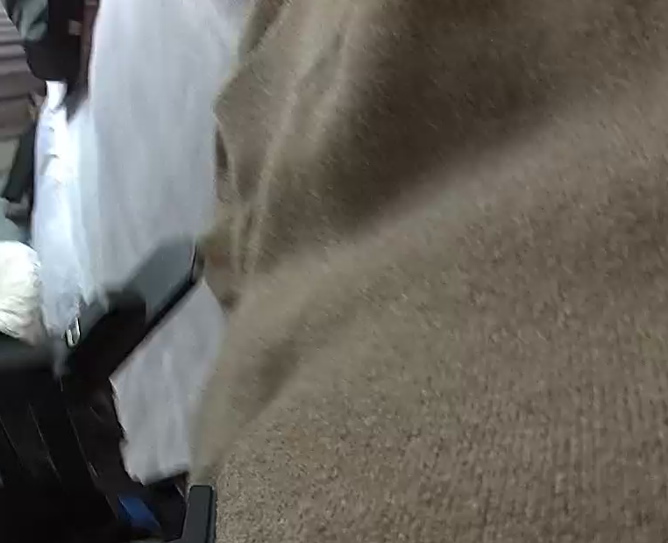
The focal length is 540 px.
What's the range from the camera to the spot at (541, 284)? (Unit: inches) 3.3 in.
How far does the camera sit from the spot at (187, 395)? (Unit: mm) 326 mm.
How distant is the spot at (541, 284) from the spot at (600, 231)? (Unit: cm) 1.3 cm.
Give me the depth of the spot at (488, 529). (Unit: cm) 6.1 cm.
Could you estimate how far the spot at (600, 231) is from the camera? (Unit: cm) 7.7 cm.
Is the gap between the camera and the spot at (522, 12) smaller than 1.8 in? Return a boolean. False
